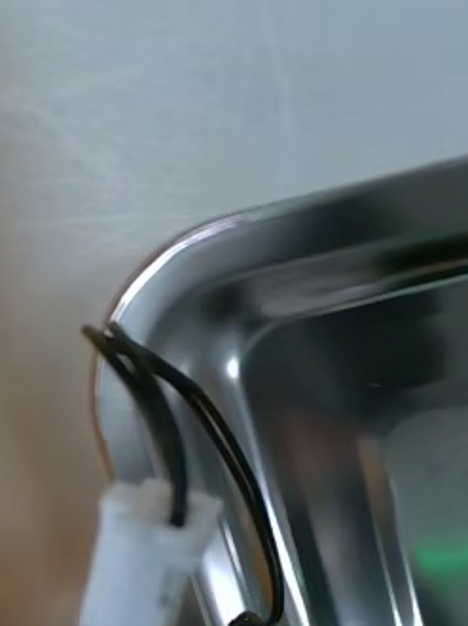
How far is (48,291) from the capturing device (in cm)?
18.3

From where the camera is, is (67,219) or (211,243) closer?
(211,243)

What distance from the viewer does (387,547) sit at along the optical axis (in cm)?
18.7

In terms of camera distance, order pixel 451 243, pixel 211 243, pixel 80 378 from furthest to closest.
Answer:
1. pixel 80 378
2. pixel 451 243
3. pixel 211 243

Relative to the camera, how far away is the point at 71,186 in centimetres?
17.6

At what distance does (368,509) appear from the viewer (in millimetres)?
185

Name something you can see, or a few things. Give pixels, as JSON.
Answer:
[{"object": "black cable", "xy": [179, 467]}]

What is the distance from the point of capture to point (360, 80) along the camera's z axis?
164 mm

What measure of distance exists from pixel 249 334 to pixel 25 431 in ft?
0.211

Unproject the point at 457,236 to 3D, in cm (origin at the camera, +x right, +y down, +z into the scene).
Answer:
(5.0, -1.7, 16.6)

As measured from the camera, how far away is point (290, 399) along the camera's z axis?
7.11 inches

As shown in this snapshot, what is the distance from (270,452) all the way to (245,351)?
0.027 m

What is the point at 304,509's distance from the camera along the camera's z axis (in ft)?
0.612

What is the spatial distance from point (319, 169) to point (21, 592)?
13.9cm

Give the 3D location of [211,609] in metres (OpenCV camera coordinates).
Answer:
(-0.005, 0.070, 0.171)

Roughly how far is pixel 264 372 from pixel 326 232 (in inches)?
1.96

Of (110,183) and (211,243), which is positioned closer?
(211,243)

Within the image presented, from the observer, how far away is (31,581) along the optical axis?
20.3cm
